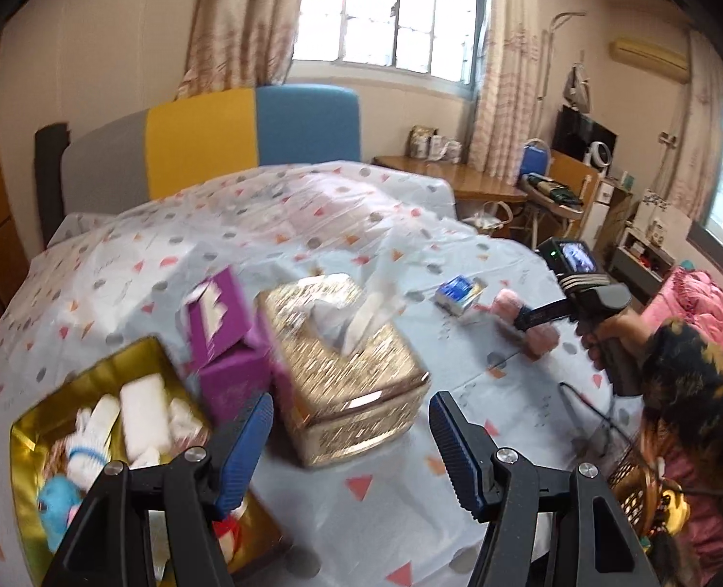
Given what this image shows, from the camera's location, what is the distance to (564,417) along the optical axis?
31.2cm

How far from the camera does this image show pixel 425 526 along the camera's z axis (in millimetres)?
210

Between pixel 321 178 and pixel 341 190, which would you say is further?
pixel 321 178

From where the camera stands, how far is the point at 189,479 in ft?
0.185

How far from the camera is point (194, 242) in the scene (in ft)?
1.901

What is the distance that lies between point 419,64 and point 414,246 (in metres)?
1.305

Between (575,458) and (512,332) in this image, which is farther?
(512,332)

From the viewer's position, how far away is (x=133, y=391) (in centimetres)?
25.8

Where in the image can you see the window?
[391, 25]

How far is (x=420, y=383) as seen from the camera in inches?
9.50

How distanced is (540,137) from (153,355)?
2374 millimetres

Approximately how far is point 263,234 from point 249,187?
0.256m

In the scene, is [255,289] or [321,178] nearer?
[255,289]

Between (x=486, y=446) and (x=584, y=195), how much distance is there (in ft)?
7.565

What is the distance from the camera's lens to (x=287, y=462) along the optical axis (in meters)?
0.254

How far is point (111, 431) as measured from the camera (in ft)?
0.736

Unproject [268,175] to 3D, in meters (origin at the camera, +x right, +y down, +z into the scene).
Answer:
(-0.274, -0.359, 0.822)

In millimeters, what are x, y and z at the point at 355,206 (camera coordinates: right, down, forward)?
(-12, -194, 649)

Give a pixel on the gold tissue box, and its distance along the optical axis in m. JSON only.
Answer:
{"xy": [347, 369], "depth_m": 0.232}
